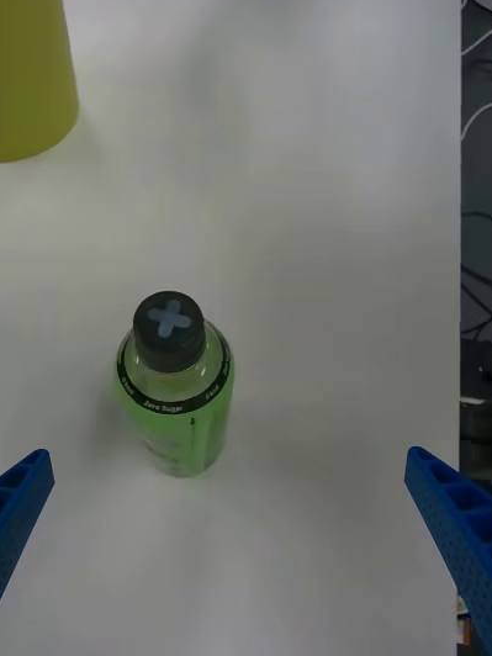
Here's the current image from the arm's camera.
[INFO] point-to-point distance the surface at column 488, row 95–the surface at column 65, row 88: 185.0 centimetres
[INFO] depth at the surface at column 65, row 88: 49.1 centimetres
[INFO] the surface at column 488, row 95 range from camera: 183.5 centimetres
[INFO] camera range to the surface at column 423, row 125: 57.9 centimetres
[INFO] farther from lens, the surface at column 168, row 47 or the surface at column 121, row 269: The surface at column 168, row 47
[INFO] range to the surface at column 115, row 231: 47.3 centimetres
